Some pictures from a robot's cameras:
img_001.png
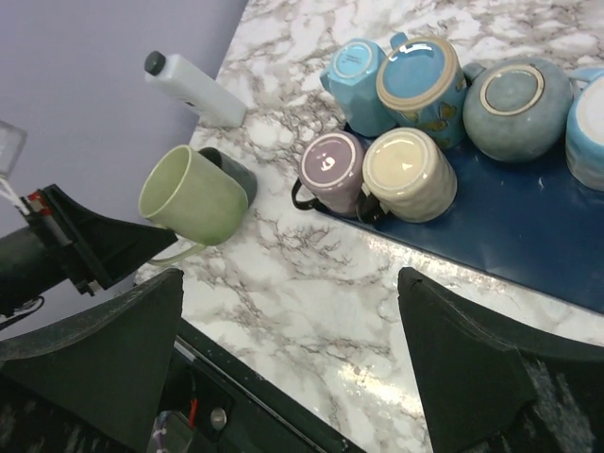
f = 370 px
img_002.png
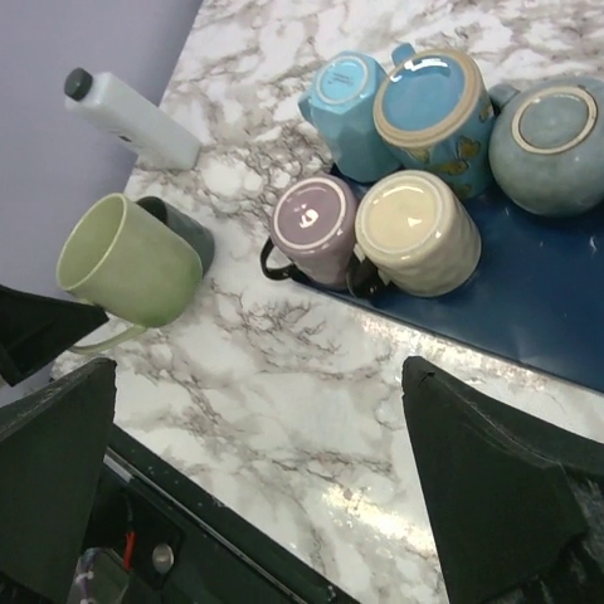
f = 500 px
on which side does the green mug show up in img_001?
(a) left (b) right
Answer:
a
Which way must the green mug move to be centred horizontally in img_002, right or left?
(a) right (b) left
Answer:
a
